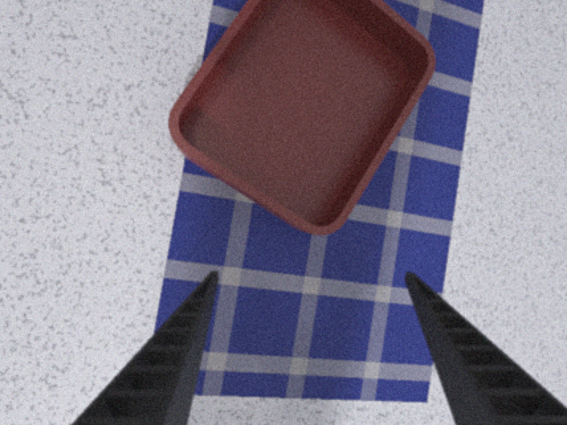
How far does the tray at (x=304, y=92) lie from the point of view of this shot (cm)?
24.0 cm

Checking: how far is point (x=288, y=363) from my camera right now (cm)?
24.5 cm

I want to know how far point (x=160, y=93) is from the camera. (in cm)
22.4 cm

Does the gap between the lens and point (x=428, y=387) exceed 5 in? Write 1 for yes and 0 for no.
1

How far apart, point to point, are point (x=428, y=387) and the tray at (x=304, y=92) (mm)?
252 mm

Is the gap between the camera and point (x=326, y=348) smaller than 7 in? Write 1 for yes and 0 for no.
0

